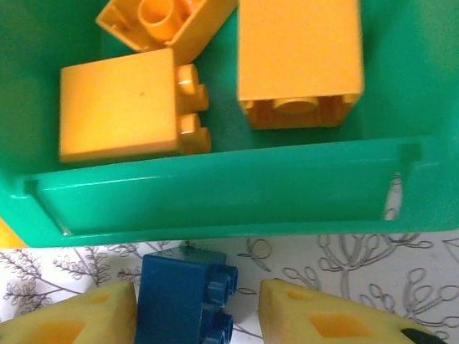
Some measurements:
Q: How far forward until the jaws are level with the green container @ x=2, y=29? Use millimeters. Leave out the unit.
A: 26
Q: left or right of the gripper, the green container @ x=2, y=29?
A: left
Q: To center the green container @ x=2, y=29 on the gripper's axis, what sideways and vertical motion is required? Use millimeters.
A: left by 53, up by 69
